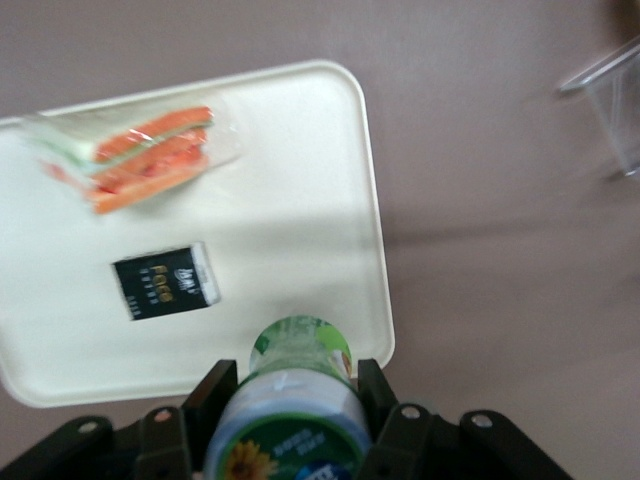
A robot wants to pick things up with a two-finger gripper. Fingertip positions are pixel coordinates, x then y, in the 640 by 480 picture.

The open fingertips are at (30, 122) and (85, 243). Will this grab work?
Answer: No

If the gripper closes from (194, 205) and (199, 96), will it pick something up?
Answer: No

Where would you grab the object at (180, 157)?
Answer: [[88, 109], [119, 225]]

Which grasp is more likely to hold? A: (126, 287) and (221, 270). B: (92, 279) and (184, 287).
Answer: A

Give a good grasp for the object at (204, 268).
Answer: [[158, 231], [188, 318]]

